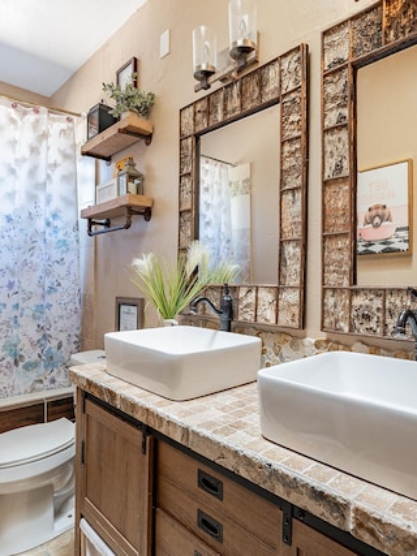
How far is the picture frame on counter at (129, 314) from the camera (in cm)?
202.7
